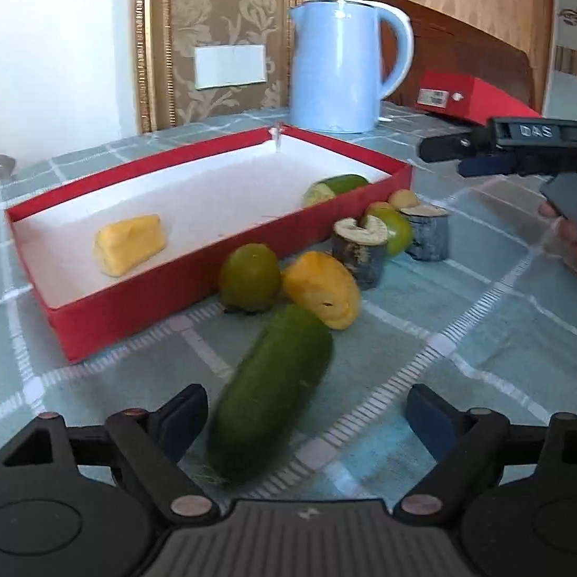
<question>To spot the red box near (129,303) near the end of an edge-to-edge sweep of the photo, should the sweep begin at the left or right edge?</question>
<answer>right</answer>
<question>In the camera image, is it false that the blue kettle isn't on the green fruit near (249,277)'s right?</question>
<answer>yes</answer>
<question>Suppose the blue kettle leans over sideways onto the green fruit near (249,277). Which side of the blue kettle should be propped, right or left, camera's view?</question>
<answer>left</answer>
